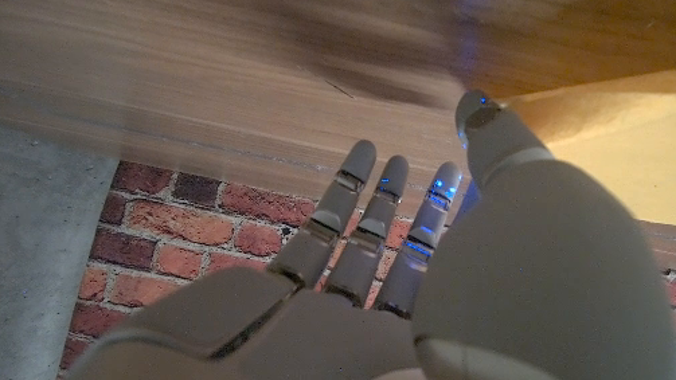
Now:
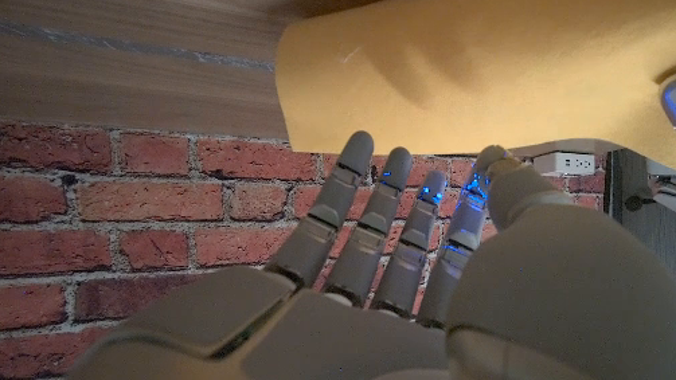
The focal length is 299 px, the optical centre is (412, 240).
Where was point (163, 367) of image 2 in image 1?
on the gripper
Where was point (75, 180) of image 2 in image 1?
[289, 232]
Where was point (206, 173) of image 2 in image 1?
hidden
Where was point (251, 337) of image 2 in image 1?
on the gripper
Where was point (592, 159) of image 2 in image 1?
out of view
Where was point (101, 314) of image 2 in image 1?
hidden
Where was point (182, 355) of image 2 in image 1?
on the gripper
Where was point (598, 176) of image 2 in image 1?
out of view
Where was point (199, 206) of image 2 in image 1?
hidden
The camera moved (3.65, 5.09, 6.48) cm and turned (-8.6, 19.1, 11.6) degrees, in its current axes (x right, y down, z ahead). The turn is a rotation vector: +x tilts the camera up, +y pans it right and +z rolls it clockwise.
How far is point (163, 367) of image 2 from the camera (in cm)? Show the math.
In image 1: it moves with the camera, so can't triangulate
Depth by eye ≈ 5.4 cm
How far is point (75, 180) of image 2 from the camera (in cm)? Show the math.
In image 1: (289, 232)
Lens distortion: small
With the camera's turn undone = (289, 232) rotated by (8.6, -19.1, -11.6) degrees = (142, 222)
Parallax in x = 142 - 75 = 67 px
Pixels from centre = 142 - 412 = -270 px
Depth = (focal length * move right - pixels from centre * move ahead) / parallax = (299 * 3.65 - (-270) * 6.48) / 67 = (1091.35 - (-1749.6)) / 67 = 2840.95 / 67 = 42.4 cm
